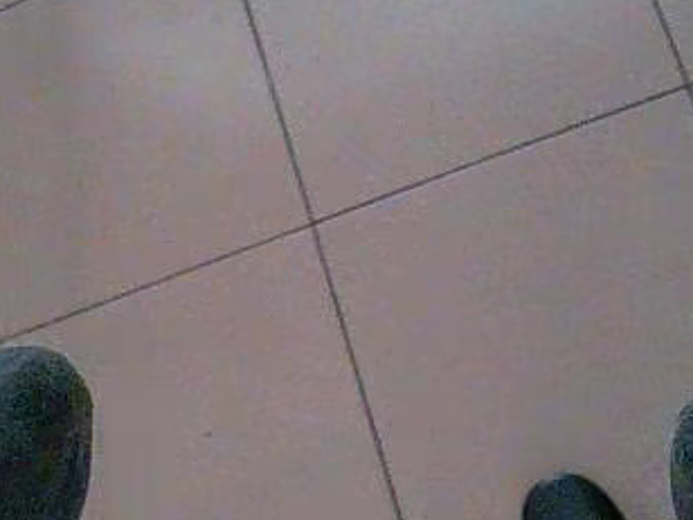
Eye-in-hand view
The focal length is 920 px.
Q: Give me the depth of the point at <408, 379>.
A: roughly 26.9 in
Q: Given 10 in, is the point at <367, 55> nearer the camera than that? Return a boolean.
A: false
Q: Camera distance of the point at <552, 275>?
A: roughly 26.4 in
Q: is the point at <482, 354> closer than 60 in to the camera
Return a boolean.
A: true
